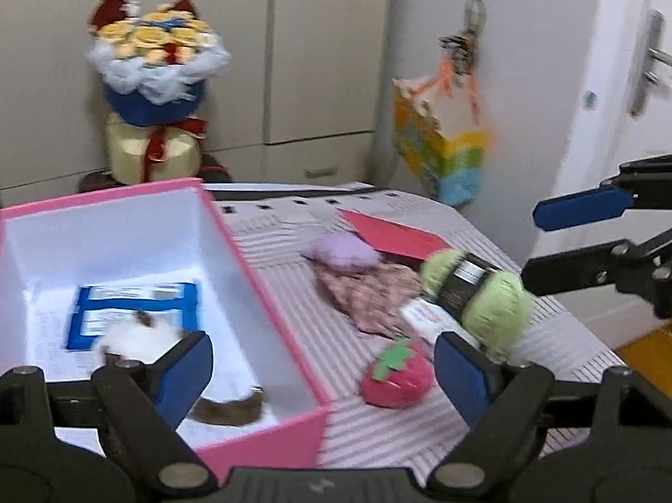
**Question:** To end up at the pink box near 276,427, should the flower bouquet be nudged left or right?
**Answer:** right

**Question:** Taking the red strawberry plush as the reference, is the pink box near 276,427 closer or farther from the camera's point of view?
**Answer:** closer

**Question:** one word, left or right: which side of the green yarn ball is the flower bouquet on in the picture?
**Answer:** left

**Question:** left or right: which way does the red strawberry plush go to reach the flower bouquet?
**Answer:** left

**Question:** In the camera view, which way is the green yarn ball from the floral cloth near 370,289: left or right?
**Answer:** right

